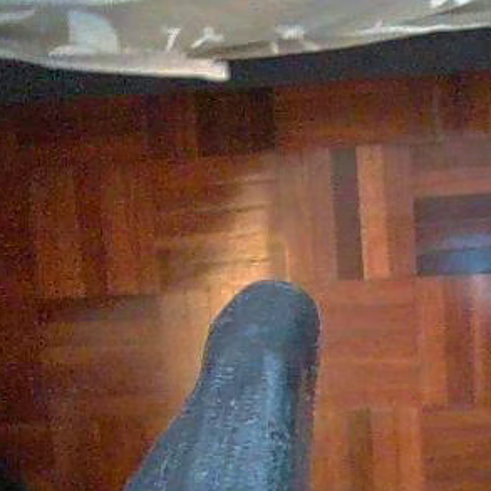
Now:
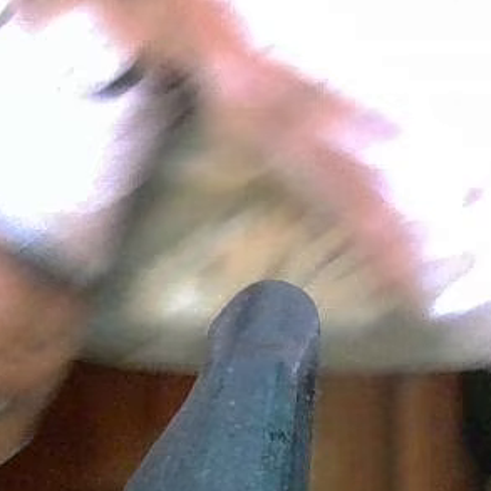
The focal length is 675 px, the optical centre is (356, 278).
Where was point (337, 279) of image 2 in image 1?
out of view
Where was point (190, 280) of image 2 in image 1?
out of view
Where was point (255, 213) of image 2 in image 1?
out of view
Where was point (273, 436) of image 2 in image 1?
on the gripper
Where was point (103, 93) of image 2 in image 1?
out of view
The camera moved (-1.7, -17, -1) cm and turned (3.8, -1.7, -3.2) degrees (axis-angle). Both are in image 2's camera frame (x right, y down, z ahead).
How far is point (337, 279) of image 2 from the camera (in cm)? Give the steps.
Same point in image 1: out of view, so can't triangulate
Depth ≈ 25.3 cm
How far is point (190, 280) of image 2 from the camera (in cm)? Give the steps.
Same point in image 1: out of view, so can't triangulate
Depth ≈ 25.5 cm
